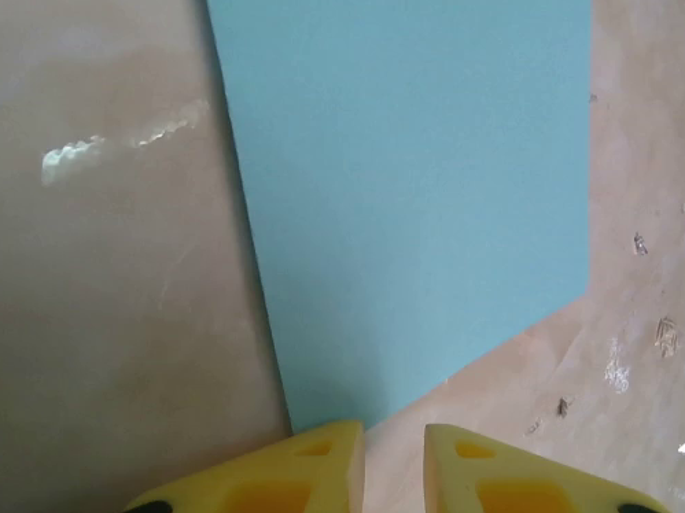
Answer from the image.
Input: The blue paper sheet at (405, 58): how far in front of the fingers, along the direction the hand points? [inches]
Output: 1.3 inches
Input: In the gripper's own coordinates, how far up or down is the blue paper sheet from its approach axis? [inches]
Output: 2.4 inches up
